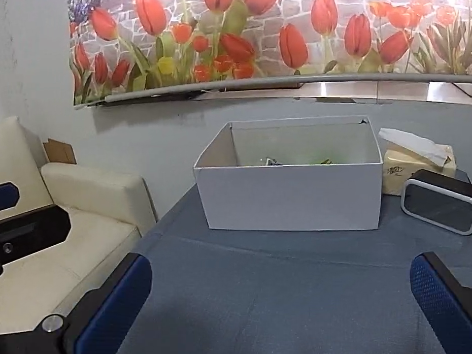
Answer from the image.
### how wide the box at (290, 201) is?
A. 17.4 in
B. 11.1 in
B

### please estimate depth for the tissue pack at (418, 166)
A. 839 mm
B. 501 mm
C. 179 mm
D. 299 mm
B

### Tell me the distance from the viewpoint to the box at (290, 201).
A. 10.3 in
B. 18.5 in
B

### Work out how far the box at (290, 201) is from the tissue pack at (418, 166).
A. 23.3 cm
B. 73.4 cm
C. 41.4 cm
A

